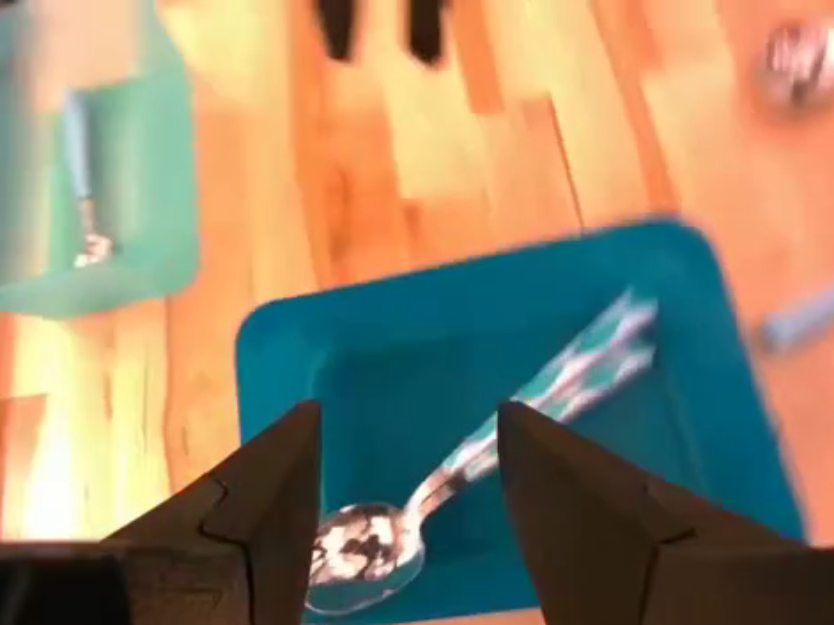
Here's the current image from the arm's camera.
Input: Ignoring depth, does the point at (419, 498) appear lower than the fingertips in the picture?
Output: Yes.
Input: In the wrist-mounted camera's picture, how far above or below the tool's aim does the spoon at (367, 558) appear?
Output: Down by 9.5 cm.
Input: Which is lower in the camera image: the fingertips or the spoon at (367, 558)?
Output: The spoon at (367, 558).
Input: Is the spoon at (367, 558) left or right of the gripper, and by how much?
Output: Left by 0.7 cm.
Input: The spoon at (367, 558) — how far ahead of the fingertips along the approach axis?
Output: Around 6.9 cm.
